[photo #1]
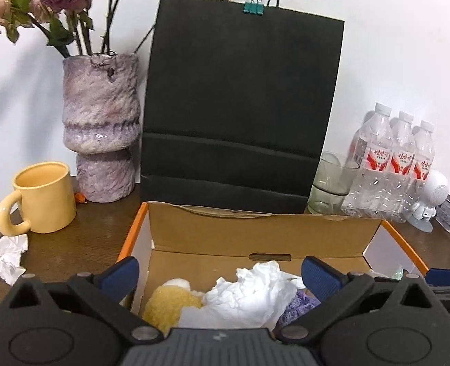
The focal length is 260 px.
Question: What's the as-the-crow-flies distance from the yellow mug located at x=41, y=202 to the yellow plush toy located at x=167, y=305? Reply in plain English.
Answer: About 23.7 cm apart.

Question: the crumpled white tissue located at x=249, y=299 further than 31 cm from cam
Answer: no

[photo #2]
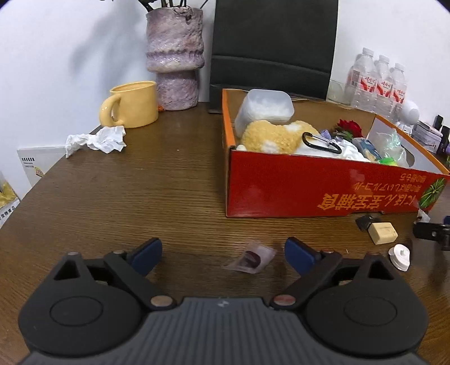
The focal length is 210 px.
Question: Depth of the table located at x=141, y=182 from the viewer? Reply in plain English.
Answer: About 23.3 cm.

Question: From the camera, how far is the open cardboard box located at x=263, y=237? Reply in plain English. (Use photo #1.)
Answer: 31.3 cm from the camera.

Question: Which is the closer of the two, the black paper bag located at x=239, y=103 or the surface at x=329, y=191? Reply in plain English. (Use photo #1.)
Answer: The black paper bag located at x=239, y=103 is closest.

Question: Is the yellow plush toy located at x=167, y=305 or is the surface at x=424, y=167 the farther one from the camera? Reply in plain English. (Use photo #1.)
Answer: The more distant is the surface at x=424, y=167.

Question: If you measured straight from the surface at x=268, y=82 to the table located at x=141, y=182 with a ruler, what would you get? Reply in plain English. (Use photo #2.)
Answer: About 32.8 cm, straight-line.

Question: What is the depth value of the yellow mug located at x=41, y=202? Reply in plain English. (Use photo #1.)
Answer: 28.2 cm.

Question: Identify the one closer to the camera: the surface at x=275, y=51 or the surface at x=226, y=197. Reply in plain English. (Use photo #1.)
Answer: It's the surface at x=275, y=51.

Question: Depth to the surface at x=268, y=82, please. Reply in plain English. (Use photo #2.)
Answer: That's 39.2 cm.

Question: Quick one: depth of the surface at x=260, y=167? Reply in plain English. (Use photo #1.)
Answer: Depth: 36.0 cm.

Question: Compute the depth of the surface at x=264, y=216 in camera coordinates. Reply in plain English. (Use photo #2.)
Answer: I'd estimate 19.4 cm.

